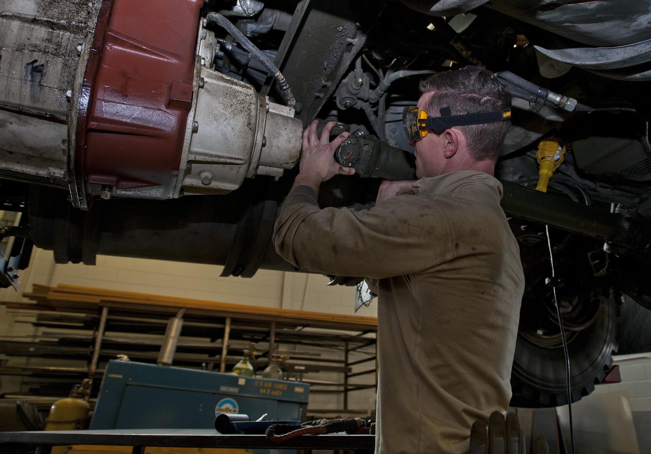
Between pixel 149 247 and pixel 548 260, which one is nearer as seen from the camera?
pixel 149 247

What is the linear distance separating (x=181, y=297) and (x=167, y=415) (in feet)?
11.9

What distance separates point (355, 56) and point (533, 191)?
87 cm

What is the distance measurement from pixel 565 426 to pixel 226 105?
435 cm

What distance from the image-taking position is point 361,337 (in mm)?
6500

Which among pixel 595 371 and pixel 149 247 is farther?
pixel 595 371

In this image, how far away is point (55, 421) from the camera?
345 centimetres

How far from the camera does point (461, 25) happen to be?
161 centimetres

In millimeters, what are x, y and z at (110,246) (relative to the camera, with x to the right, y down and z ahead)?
(-838, 77, 1652)

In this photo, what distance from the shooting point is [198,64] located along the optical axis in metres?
1.11

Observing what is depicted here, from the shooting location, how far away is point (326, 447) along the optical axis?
1.69 metres

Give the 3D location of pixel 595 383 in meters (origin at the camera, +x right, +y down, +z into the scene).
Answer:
(1.76, 1.02, 2.77)

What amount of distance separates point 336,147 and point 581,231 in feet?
3.82

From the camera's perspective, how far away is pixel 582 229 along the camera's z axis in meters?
1.77

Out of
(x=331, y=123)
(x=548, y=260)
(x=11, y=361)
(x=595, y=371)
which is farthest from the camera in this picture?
(x=11, y=361)

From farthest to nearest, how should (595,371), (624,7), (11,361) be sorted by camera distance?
1. (11,361)
2. (595,371)
3. (624,7)

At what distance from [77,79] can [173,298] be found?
4967 millimetres

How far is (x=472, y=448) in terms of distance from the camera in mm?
921

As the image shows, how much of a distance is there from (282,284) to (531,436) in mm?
4693

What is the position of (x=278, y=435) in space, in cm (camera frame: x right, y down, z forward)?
(-18, 78, 158)

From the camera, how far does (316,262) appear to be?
3.40ft

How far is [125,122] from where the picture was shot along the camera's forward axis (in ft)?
3.27

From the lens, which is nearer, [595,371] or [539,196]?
[539,196]
